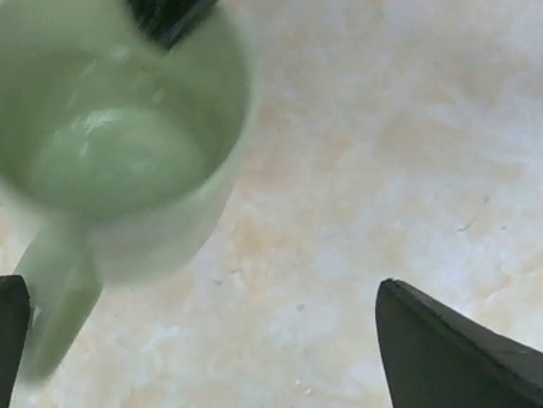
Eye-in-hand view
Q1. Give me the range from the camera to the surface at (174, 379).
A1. 32.7 cm from the camera.

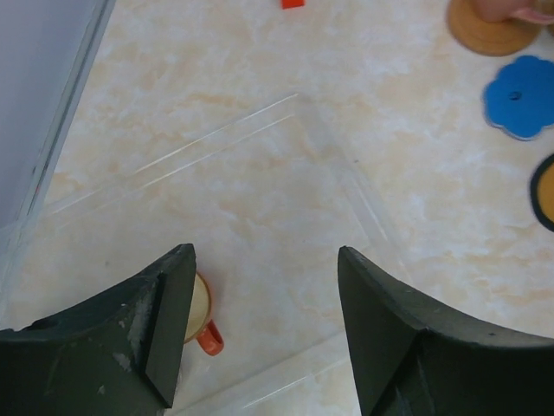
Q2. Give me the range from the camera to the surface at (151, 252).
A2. 35.7 cm from the camera.

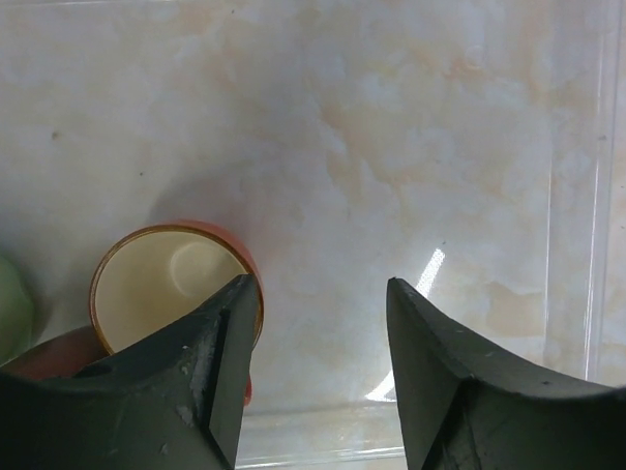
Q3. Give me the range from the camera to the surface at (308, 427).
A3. 24.1 cm from the camera.

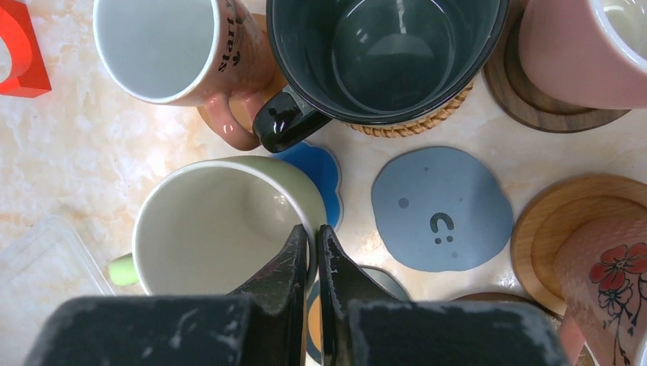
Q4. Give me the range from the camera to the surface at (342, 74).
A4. 20.6 cm from the camera.

